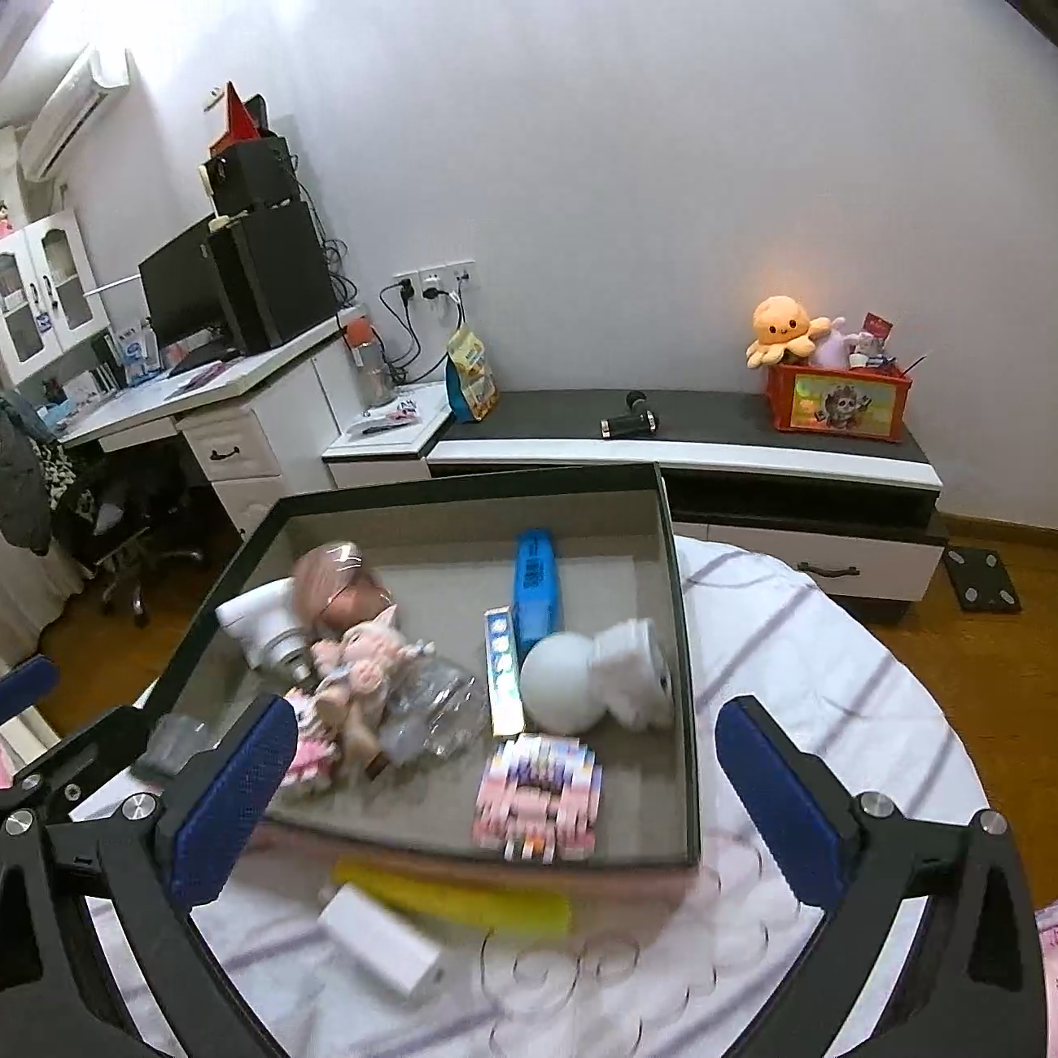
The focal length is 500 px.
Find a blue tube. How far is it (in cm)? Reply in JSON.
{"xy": [535, 583], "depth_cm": 29.4}
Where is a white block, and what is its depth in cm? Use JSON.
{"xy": [383, 949], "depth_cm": 13.9}
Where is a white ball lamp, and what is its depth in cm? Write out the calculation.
Position in the image: (566, 680)
Edge pixels: (550, 635), (569, 735)
Span in pixels = √((569 - 550)² + (735 - 635)²) = 102 px
Physical span ≈ 4.6 cm
Depth = focal length × physical span / span in pixels = 500 × 4.6 / 102 = 22.5 cm
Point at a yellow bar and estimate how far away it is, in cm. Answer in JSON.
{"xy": [456, 900], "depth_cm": 16.2}
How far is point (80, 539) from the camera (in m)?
1.336
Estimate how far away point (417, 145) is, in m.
0.935
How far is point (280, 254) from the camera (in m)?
1.016
